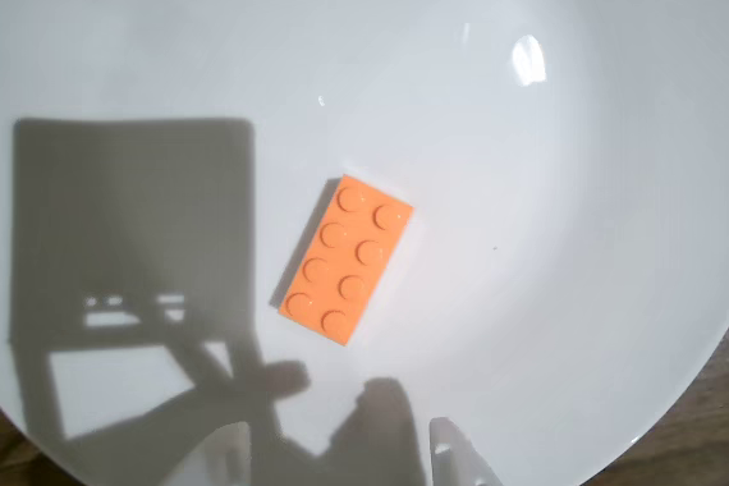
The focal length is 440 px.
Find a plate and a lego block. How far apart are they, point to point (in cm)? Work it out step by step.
Plate: at (614, 197), depth ≈ 10.8 cm
Lego block: at (349, 258), depth ≈ 10.7 cm
Difference in the image plane ≈ 6.6 cm
Depth difference = 10.8 - 10.7 = 0.1 cm
Total distance = √(difference in the image plane² + depth difference²) = √(6.6² + 0.1²) = 6.6 cm
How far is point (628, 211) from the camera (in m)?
0.106
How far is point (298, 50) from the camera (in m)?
0.119
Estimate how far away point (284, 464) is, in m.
0.106
